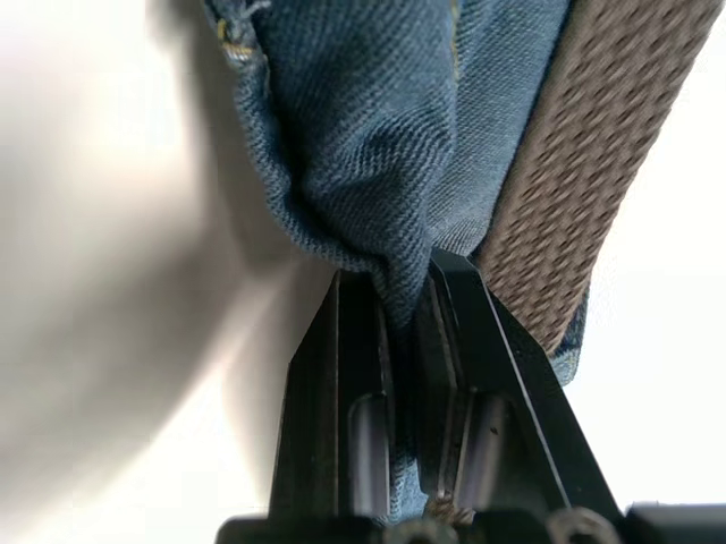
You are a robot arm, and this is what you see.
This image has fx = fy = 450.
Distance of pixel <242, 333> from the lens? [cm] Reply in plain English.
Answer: That's 9.8 cm.
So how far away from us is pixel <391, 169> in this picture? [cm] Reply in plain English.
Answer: 6.2 cm.
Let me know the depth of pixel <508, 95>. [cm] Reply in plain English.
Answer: About 9.2 cm from the camera.
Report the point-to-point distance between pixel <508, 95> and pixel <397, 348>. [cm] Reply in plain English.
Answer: 6.0 cm
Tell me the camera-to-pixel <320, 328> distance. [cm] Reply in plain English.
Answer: I'd say 6.6 cm.
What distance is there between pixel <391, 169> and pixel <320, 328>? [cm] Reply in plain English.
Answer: Straight line: 2.6 cm.
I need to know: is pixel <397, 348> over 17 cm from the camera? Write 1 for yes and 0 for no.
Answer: 0
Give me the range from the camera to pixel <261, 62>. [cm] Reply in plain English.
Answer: The depth is 6.2 cm.
